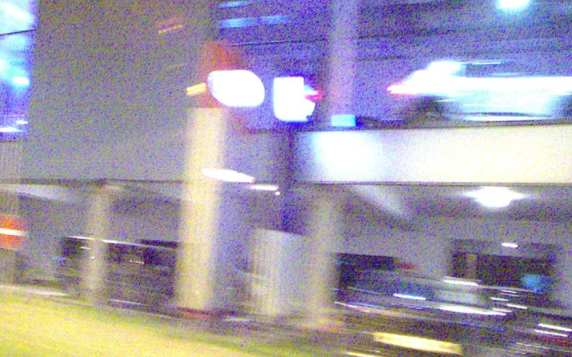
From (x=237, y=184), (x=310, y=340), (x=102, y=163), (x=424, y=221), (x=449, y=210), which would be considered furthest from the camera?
(x=424, y=221)

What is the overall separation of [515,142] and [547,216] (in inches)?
416

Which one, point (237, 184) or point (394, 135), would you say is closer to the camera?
point (237, 184)

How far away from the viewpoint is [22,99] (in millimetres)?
17803

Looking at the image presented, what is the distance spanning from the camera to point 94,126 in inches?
647

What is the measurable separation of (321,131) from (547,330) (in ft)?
18.0

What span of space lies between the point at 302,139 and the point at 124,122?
5.13 m

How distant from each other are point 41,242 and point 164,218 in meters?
6.63

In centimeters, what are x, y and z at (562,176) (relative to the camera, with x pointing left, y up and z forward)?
(-455, -1, 1201)

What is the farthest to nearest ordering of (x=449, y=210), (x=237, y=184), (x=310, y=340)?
(x=449, y=210), (x=310, y=340), (x=237, y=184)

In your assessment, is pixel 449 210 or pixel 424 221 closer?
pixel 449 210

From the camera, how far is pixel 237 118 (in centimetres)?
1075

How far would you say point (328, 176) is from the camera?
538 inches

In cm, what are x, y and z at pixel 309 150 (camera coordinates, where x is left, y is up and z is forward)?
(-44, 53, 1393)

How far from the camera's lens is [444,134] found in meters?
12.9

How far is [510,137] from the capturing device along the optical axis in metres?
12.4

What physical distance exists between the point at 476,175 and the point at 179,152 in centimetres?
638

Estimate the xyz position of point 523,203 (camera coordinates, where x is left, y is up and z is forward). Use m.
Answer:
(-6.30, -0.71, 19.15)

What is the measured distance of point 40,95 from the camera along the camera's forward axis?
17.3 meters

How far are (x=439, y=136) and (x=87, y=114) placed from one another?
854cm

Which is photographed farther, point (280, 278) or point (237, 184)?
point (280, 278)

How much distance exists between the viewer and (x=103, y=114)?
53.6 ft

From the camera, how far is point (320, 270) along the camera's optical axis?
13850mm
